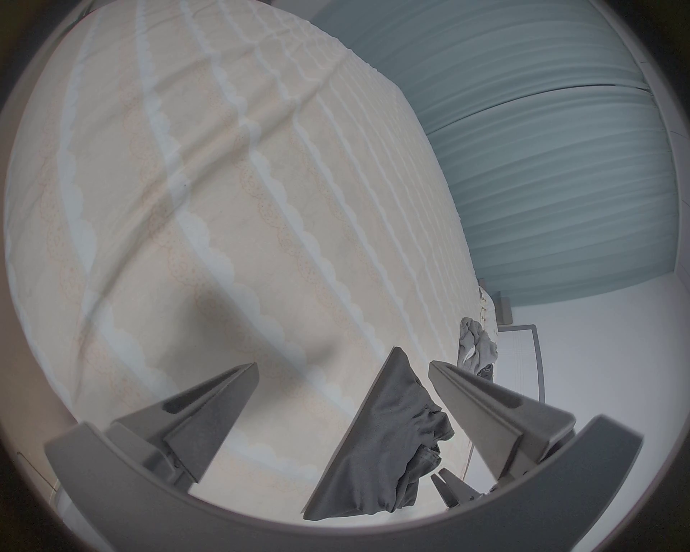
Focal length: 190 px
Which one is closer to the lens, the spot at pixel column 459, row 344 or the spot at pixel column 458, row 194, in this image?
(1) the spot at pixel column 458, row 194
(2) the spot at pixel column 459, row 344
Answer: (2)
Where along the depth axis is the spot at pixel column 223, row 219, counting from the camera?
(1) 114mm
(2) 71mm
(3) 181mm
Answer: (1)
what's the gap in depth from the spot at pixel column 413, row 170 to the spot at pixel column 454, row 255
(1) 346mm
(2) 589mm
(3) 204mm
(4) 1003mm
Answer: (3)
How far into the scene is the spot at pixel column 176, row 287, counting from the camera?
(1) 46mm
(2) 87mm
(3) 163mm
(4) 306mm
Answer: (2)
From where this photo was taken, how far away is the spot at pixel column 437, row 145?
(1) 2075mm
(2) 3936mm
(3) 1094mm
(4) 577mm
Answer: (3)
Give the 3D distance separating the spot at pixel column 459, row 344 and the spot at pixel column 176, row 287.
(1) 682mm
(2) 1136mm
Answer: (1)
